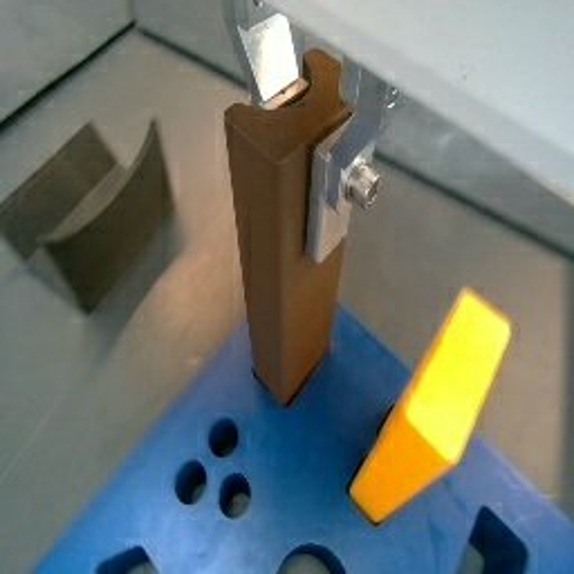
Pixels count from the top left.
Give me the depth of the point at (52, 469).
roughly 0.252 m
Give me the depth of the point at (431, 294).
roughly 0.324 m
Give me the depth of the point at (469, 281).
roughly 0.331 m
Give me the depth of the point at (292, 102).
roughly 0.129 m
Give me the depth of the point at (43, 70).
roughly 0.431 m
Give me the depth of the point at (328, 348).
roughly 0.241 m
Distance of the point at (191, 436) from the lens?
roughly 0.215 m
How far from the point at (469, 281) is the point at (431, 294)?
roughly 0.041 m
